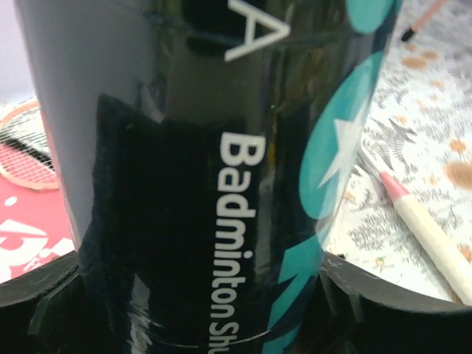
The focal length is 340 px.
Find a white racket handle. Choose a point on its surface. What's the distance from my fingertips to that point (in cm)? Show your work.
Where the fingertips would meet: pixel (204, 232), depth ≈ 14.9 cm
White racket handle: pixel (468, 284), depth ≈ 31.1 cm
Forward = object depth - fingertip depth = 31.1 - 14.9 = 16.2 cm
Right of the fingertips ≈ 24.5 cm
Down from the fingertips ≈ 7.0 cm
Total distance = √(forward² + right² + down²) = √(16.2² + 24.5² + 7.0²) = 30.2 cm
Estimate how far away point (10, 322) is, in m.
0.06
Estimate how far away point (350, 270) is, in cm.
9.3
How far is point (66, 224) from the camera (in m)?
0.41
